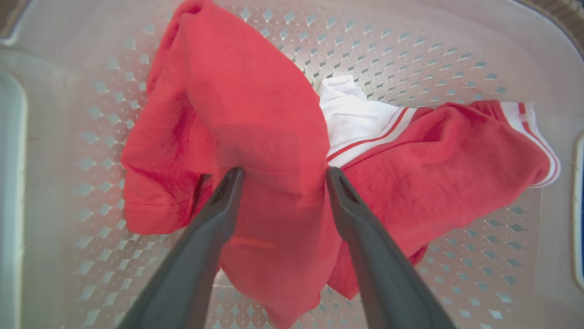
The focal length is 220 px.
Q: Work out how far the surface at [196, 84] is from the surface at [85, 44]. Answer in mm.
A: 51mm.
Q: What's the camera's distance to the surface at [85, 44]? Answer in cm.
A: 9.0cm.
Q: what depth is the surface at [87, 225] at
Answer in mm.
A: 107mm.
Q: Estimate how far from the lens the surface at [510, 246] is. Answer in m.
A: 0.158m.
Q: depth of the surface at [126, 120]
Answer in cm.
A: 12.5cm.
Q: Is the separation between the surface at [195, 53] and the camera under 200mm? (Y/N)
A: Y.
